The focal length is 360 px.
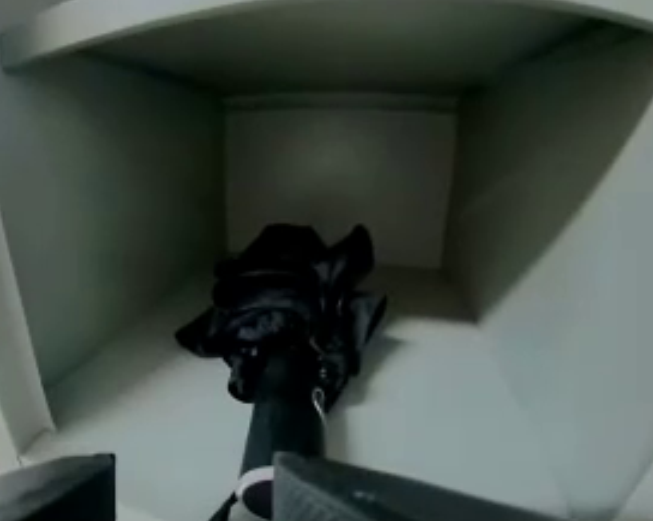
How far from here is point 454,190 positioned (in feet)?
1.433

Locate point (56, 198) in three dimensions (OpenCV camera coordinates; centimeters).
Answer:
(-15.1, -3.9, 16.7)

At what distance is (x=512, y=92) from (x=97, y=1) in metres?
0.286

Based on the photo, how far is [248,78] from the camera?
1.078ft

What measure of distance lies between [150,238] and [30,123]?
0.500 feet

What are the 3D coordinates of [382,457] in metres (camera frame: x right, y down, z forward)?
(0.032, 0.095, 0.171)

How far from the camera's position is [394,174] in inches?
18.17

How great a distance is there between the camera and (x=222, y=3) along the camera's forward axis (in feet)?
0.369

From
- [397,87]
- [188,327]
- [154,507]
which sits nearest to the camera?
[154,507]

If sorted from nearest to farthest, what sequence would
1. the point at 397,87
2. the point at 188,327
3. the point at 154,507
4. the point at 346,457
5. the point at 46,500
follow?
the point at 46,500
the point at 154,507
the point at 346,457
the point at 188,327
the point at 397,87

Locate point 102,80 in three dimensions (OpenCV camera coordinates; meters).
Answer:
(-0.141, -0.127, 0.198)

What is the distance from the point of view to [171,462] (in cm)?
14.1

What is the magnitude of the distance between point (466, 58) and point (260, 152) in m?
0.290

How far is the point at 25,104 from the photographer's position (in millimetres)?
135

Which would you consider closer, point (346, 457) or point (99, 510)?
point (99, 510)

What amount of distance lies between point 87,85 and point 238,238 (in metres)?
0.322

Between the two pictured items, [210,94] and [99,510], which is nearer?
[99,510]

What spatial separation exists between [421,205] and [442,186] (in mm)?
35

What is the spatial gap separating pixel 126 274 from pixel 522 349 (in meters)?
0.291

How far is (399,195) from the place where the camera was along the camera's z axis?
468 mm

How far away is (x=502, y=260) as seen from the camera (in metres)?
0.297

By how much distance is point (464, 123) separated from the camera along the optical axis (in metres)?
0.406
